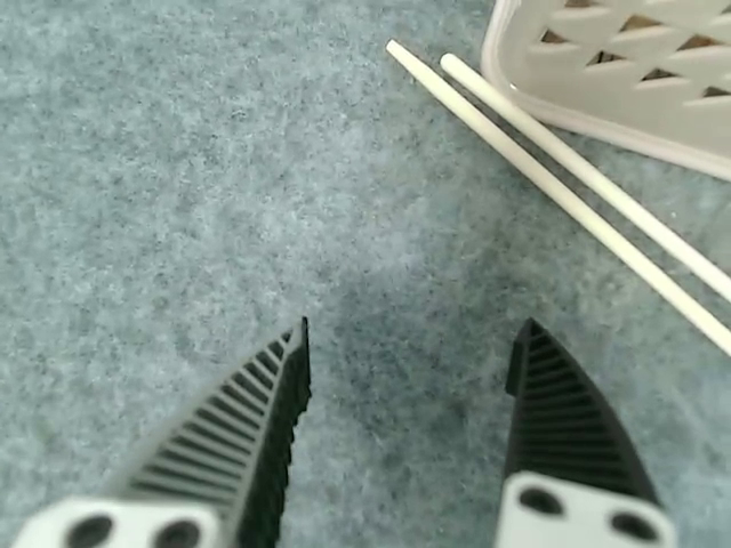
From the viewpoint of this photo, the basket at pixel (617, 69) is 14.2 centimeters away.
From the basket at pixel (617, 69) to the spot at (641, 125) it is 2.9 centimeters.
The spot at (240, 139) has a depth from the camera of 16.6 centimeters.
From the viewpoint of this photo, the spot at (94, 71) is 16.7 centimeters away.
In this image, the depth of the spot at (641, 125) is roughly 16.3 centimeters.
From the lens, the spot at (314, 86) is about 17.0 centimeters away.
